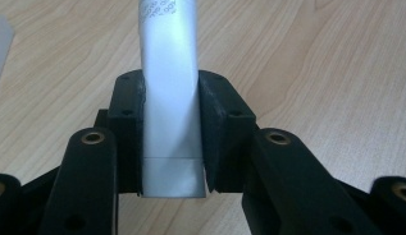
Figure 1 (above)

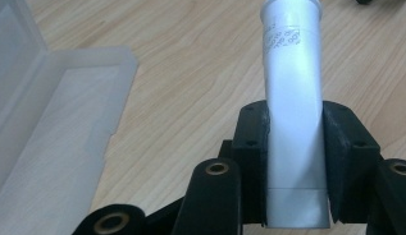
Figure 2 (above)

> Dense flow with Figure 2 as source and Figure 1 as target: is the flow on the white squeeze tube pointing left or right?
left
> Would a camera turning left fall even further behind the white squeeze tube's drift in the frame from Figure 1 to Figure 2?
yes
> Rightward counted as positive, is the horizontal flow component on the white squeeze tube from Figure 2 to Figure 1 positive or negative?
negative
